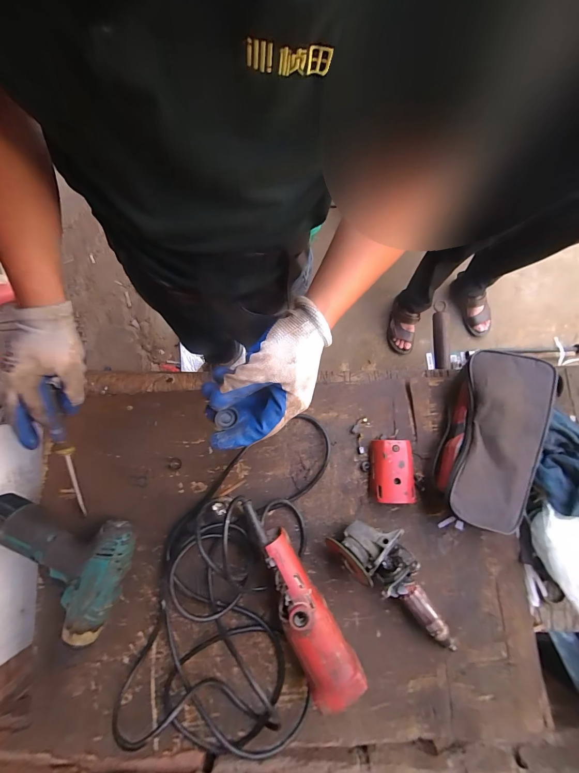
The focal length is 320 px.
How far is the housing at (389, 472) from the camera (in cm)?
45.4
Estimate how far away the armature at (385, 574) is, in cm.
41.7
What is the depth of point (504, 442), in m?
0.407
